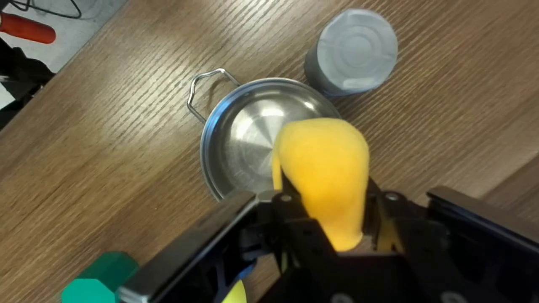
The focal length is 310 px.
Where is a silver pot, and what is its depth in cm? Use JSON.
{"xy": [270, 102], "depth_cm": 22.7}
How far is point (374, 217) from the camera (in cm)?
13.4
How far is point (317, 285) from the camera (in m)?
0.074
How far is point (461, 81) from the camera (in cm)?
23.2
